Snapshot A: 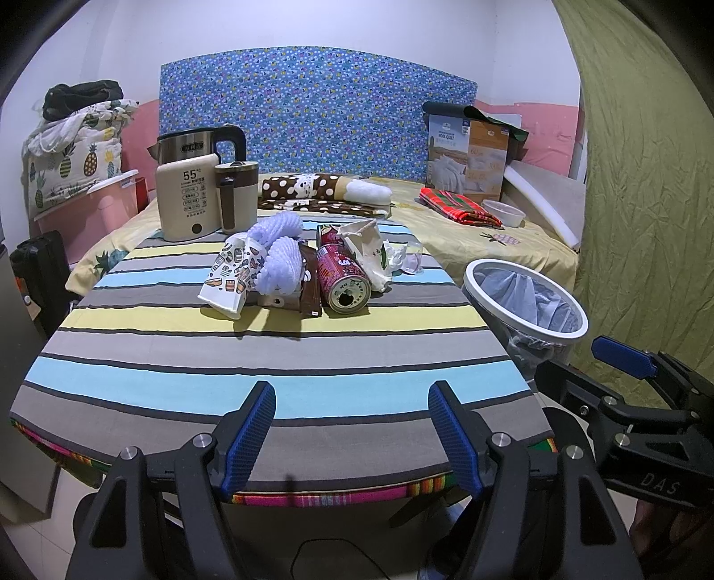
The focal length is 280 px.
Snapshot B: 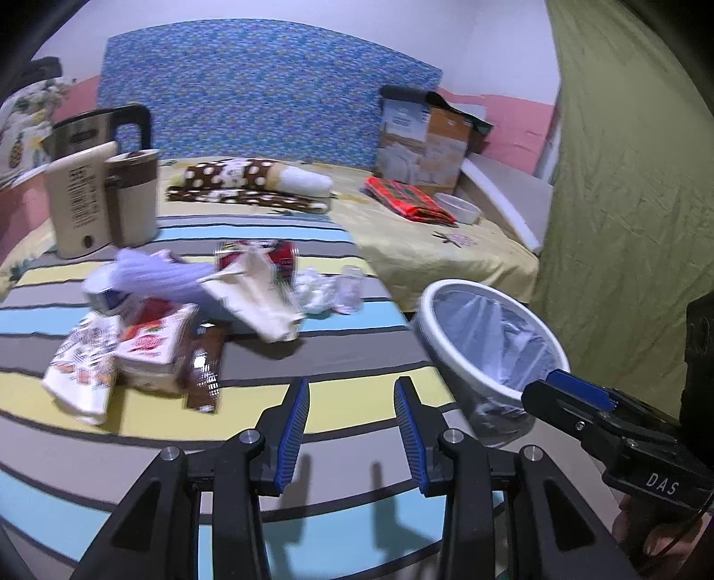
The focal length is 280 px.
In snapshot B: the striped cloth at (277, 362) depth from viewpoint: 0.22 meters.
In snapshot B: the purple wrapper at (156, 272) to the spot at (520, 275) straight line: 1.03 meters.
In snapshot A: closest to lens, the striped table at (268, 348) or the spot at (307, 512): The striped table at (268, 348).
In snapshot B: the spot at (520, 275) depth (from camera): 0.86 meters.
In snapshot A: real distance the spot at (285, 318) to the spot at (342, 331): 0.06 meters.
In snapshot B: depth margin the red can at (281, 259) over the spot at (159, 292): 0.09 meters.
